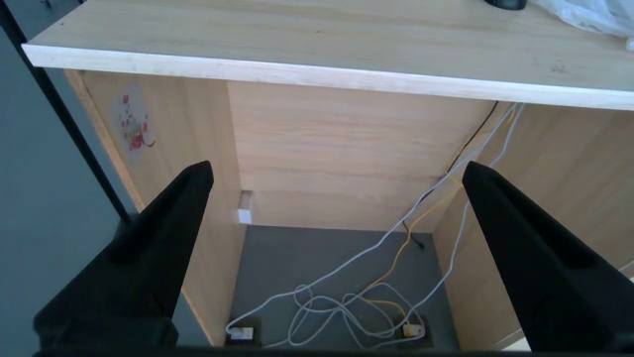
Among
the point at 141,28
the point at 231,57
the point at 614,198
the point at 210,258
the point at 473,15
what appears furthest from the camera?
the point at 210,258

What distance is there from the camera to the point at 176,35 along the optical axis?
27.7 cm

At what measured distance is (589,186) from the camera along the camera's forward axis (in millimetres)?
649

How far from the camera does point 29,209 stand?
48.96 inches

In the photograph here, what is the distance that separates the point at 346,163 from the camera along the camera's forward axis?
104.3 cm

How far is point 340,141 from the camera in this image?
0.975m

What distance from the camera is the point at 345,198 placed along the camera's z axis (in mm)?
1171

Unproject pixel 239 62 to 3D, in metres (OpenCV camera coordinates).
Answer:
(-0.060, -0.094, 0.251)

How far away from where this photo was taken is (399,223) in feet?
4.165

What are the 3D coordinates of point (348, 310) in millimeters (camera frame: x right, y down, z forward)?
(98, 414, 1114)

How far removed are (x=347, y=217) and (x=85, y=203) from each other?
1.016m

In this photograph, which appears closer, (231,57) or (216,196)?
(231,57)

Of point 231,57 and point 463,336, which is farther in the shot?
point 463,336

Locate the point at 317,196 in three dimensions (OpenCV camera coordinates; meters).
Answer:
(-0.005, 0.036, 1.160)

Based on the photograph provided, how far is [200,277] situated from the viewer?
71.4cm

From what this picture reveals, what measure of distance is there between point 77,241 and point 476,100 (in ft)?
4.588

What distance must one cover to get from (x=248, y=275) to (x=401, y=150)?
2.199 ft

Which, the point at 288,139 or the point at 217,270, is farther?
the point at 288,139

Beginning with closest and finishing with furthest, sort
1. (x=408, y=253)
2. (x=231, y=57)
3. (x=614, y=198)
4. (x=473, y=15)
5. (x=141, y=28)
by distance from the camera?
(x=231, y=57), (x=141, y=28), (x=473, y=15), (x=614, y=198), (x=408, y=253)

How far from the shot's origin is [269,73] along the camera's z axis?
0.834 ft

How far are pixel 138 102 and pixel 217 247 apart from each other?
0.507 metres

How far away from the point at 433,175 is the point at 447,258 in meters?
0.323

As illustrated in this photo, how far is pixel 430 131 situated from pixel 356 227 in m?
0.503
